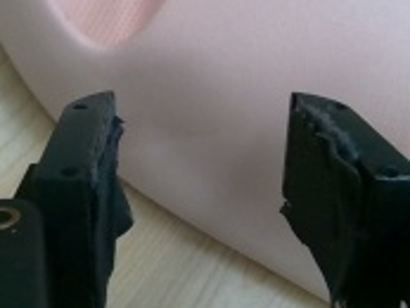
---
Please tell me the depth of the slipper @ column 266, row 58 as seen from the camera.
12.6 cm
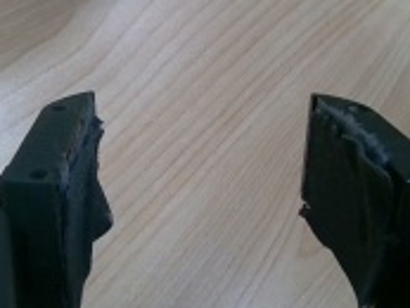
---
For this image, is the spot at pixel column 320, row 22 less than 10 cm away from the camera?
nope
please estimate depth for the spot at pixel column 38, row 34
17.8 cm
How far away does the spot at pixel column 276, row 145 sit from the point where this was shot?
22.0 cm
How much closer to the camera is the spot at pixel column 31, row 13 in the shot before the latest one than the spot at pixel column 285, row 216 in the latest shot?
7.6 cm
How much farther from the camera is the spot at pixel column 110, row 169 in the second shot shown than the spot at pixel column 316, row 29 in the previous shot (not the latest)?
5.2 cm
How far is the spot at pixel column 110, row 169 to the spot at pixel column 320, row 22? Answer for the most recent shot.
13.8 cm
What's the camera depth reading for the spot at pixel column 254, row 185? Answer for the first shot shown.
14.6 cm
